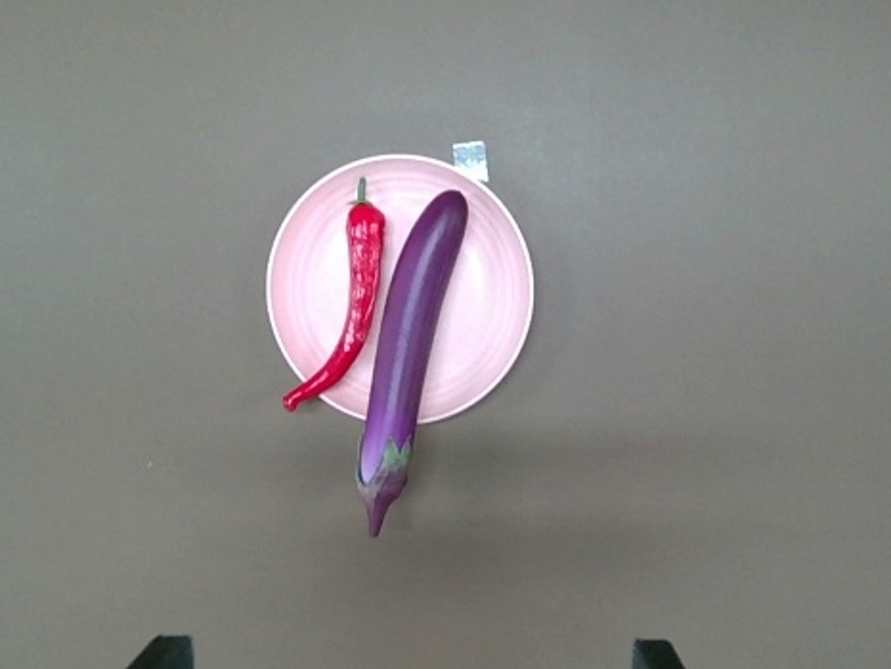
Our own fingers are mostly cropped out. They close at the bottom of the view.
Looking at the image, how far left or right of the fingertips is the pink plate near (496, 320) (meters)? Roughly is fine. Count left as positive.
-0.03

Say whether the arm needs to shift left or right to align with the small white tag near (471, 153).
right

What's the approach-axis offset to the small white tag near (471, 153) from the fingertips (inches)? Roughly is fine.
16

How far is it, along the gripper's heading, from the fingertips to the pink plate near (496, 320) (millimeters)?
396

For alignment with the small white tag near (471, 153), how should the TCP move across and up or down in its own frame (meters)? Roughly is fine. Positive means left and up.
-0.02, 0.19

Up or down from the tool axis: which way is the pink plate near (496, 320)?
up

